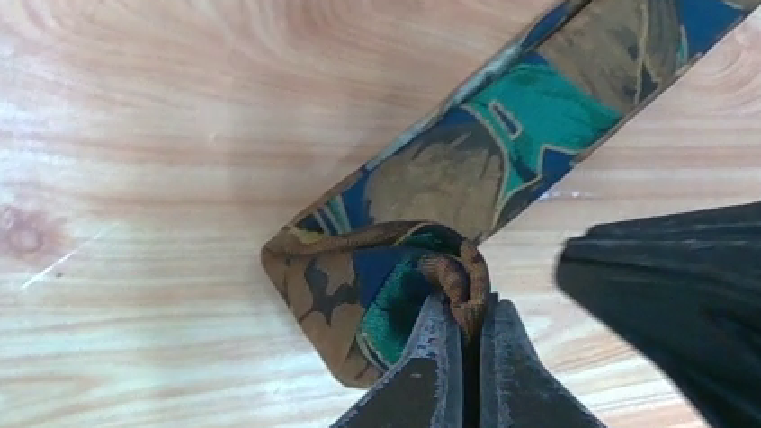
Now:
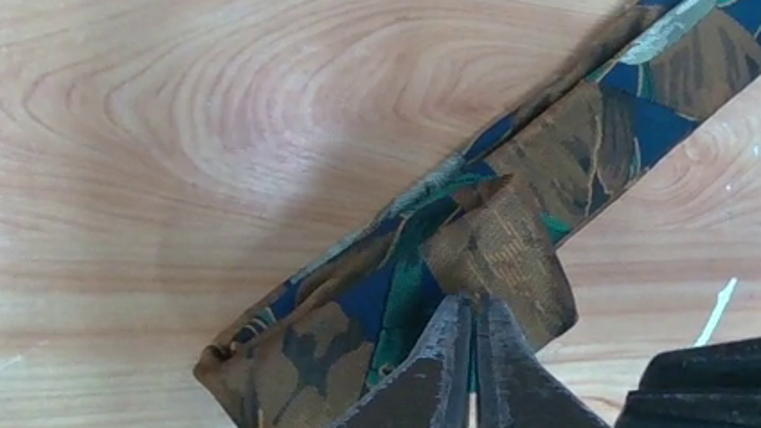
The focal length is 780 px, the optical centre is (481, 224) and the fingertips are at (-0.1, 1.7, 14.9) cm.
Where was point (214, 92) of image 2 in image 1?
out of view
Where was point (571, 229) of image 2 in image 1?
[622, 116]
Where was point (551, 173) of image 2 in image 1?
[601, 61]
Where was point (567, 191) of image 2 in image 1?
[617, 79]
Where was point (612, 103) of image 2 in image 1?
out of view
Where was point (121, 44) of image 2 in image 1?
out of view
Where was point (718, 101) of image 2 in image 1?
out of view
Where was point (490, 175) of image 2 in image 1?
[542, 64]
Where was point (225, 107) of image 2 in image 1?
out of view
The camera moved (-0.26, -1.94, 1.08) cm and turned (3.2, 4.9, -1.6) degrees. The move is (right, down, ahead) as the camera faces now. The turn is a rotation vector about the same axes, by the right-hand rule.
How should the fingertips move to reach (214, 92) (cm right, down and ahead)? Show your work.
Same point in image 1: out of view, so can't triangulate
Depth by eye ≈ 16.1 cm
Right of the camera = (x - centre x) × depth / focal length = (214 - 481) × 16.1 / 780 = -5.5 cm
Down from the camera = (y - centre y) × depth / focal length = (92 - 224) × 16.1 / 780 = -2.7 cm
Offset = (right, down, depth) - fingertips = (-5.5, -2.7, 16.1) - (-0.1, 1.7, 14.9) = (-5.4, -4.4, 1.2) cm
Between the fingers? no
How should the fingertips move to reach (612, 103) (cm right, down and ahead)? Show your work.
Same point in image 1: out of view, so can't triangulate
Depth by eye ≈ 19.5 cm
Right of the camera = (x - centre x) × depth / focal length = (612 - 481) × 19.5 / 780 = 3.3 cm
Down from the camera = (y - centre y) × depth / focal length = (103 - 224) × 19.5 / 780 = -3.0 cm
Offset = (right, down, depth) - fingertips = (3.3, -3.0, 19.5) - (-0.1, 1.7, 14.9) = (3.4, -4.7, 4.6) cm
Between the fingers? no
